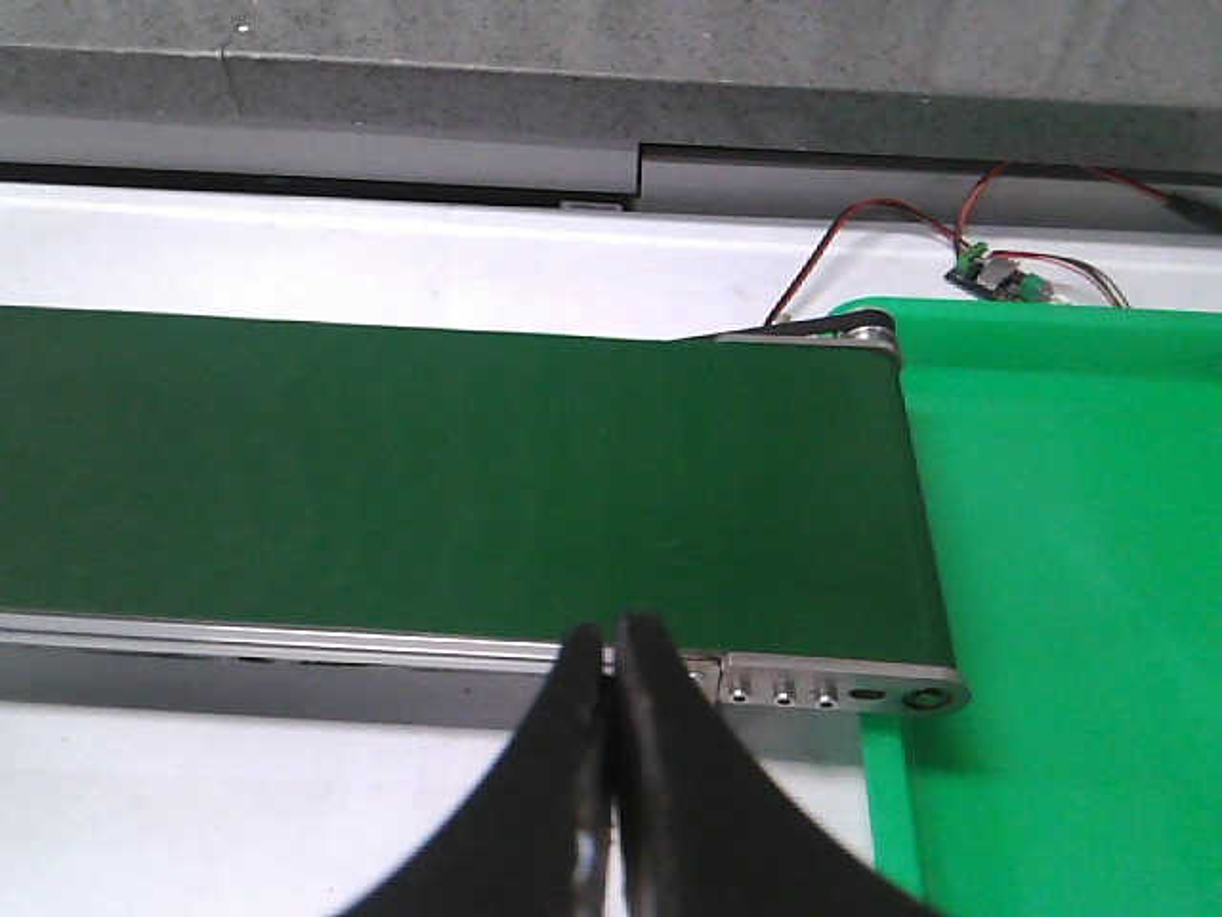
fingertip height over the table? 23.9cm
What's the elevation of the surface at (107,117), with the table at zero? 5.4cm
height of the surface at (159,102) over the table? 6.5cm
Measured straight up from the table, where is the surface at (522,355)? 6.7cm
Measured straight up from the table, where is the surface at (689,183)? 1.6cm
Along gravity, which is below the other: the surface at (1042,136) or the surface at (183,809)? the surface at (183,809)
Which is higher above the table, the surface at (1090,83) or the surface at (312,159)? the surface at (1090,83)
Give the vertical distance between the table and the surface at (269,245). 0.0cm
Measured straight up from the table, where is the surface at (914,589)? 6.8cm
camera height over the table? 34.8cm
